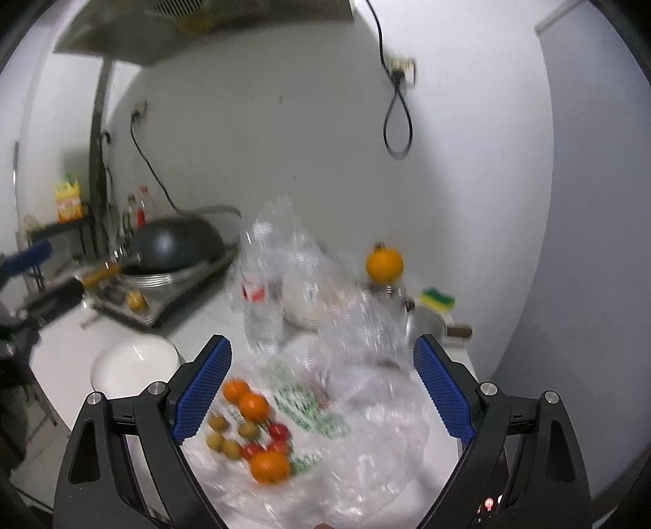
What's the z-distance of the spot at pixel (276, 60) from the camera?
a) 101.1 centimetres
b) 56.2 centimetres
b
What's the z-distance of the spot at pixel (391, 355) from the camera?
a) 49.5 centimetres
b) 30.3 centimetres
b
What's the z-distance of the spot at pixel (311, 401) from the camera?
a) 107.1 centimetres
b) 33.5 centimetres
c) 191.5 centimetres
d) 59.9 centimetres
b
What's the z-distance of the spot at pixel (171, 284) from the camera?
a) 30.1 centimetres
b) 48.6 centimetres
b
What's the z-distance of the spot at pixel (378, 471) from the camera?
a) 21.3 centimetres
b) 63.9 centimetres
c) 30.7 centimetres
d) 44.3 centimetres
a
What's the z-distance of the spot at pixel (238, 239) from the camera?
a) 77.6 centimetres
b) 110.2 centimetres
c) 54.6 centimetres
a
